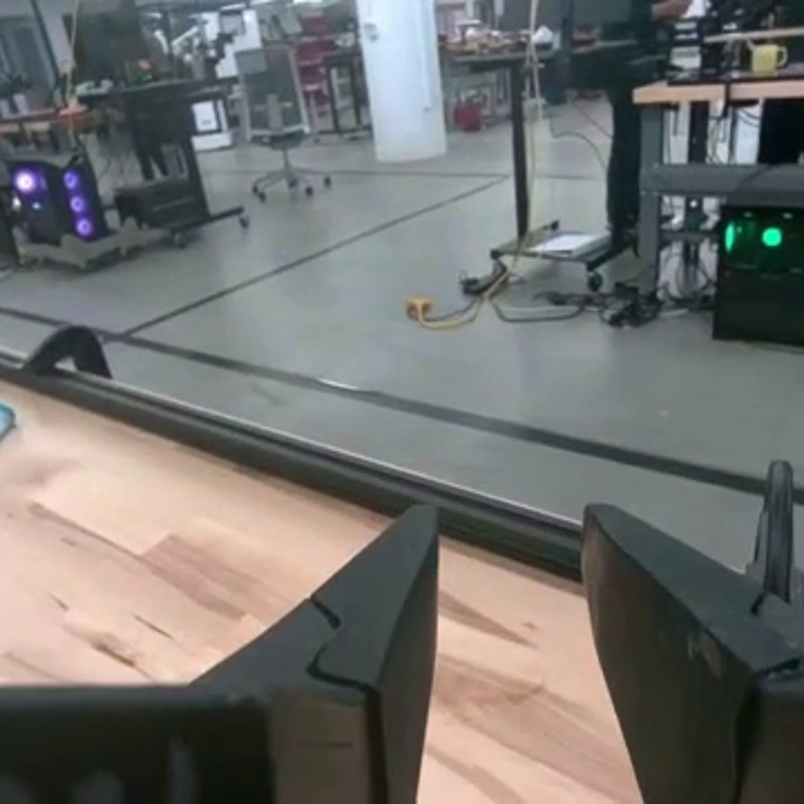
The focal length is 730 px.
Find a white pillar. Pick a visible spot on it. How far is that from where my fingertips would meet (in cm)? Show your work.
Where the fingertips would meet: at (509, 528), depth ≈ 10.9 cm
White pillar: at (405, 85), depth ≈ 542.6 cm
Forward = object depth − fingertip depth = 542.6 − 10.9 = 531.7 cm
Right of the fingertips ≈ -26.9 cm
Down from the fingertips ≈ -242.2 cm
Straight-line distance = √(forward² + right² + down²) = √(531.7² + (-26.9)² + (-242.2)²) = 584.9 cm
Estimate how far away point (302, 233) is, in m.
4.434
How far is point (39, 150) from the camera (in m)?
4.350
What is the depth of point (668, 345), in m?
2.620
